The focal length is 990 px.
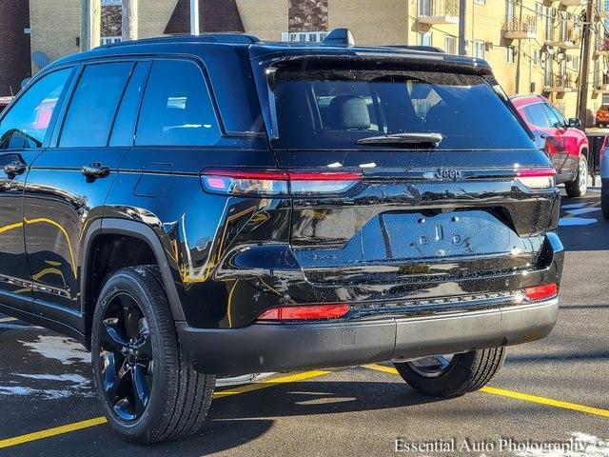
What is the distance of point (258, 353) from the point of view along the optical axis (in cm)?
430

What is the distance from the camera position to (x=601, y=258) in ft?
36.9

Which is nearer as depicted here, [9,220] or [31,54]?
[9,220]

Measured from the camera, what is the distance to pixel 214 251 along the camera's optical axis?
4.29 m

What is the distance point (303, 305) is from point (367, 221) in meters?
0.48

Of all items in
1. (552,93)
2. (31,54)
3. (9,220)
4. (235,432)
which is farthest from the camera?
(552,93)

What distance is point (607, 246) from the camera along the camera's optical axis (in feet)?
40.2

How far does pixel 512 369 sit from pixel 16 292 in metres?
3.16

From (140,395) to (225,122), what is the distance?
1.40 meters

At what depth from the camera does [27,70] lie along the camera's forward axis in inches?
1780

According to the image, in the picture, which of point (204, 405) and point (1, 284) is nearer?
point (204, 405)

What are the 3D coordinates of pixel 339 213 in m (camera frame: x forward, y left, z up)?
(4.34, -0.15, 0.06)

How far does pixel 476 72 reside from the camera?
5.17 m

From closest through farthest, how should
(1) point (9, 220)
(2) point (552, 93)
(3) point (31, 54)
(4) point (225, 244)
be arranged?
(4) point (225, 244), (1) point (9, 220), (3) point (31, 54), (2) point (552, 93)

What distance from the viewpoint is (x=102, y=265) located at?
5273 millimetres

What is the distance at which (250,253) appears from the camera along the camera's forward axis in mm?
4266

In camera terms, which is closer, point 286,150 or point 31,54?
point 286,150

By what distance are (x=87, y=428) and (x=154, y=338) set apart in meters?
0.91

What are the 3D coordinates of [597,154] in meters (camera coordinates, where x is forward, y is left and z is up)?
(23.45, -6.94, 1.75)

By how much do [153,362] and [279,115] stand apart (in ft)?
4.22

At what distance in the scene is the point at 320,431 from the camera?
510 centimetres

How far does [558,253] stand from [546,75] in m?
51.6

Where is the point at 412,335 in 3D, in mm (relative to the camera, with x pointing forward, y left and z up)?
(4480, -490, -485)
